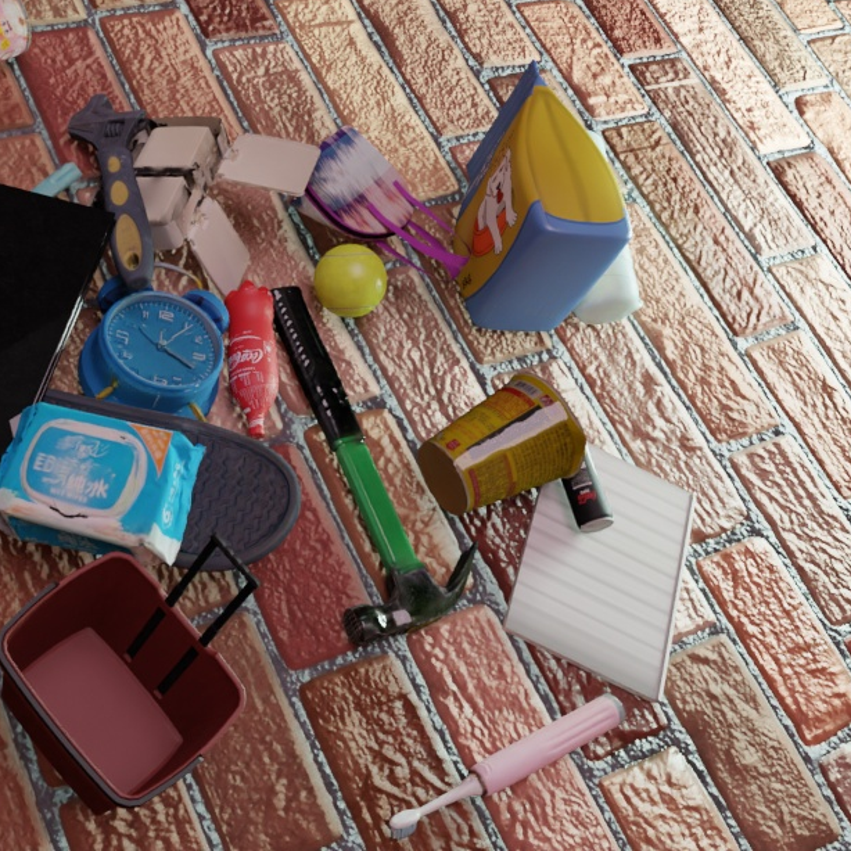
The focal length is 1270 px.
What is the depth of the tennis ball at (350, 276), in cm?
113.2
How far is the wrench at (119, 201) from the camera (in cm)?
108.7
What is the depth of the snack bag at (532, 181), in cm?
118.5
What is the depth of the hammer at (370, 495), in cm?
106.2
